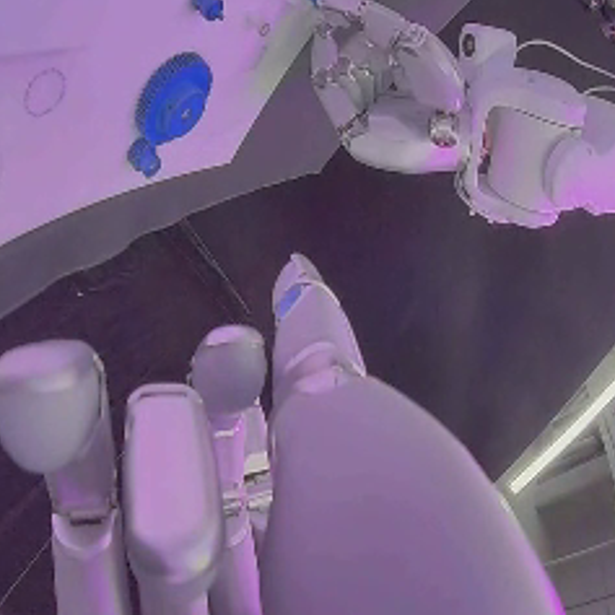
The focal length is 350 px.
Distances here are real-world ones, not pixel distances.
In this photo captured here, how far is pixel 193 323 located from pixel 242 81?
776mm

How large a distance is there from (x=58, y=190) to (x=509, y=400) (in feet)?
4.345

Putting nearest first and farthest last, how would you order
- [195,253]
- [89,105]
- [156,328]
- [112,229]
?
[89,105] → [112,229] → [156,328] → [195,253]

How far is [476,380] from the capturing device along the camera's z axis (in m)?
1.129

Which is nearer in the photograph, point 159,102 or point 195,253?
point 159,102

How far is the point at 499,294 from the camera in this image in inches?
42.14

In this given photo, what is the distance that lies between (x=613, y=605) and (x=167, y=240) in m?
3.281

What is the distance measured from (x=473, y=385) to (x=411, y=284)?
37.0 cm

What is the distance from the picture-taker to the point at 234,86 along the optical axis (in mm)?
303

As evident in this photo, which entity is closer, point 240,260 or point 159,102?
point 159,102

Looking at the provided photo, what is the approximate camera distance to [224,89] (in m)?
0.293

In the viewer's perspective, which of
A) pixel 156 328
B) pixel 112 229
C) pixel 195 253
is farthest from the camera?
pixel 195 253

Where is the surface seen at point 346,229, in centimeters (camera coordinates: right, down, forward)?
(12.2, -20.1, 111.4)

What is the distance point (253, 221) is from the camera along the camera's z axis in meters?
1.134

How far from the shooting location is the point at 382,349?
1.168m

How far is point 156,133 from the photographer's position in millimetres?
234

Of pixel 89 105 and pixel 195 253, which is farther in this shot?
pixel 195 253

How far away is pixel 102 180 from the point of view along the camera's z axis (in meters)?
0.241

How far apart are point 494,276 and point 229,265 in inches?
34.59

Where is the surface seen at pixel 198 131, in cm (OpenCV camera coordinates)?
(-10.0, -13.5, 31.1)

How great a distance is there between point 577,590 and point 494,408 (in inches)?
79.71

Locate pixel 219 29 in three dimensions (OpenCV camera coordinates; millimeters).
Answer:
(-63, -163, 227)

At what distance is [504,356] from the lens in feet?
3.606
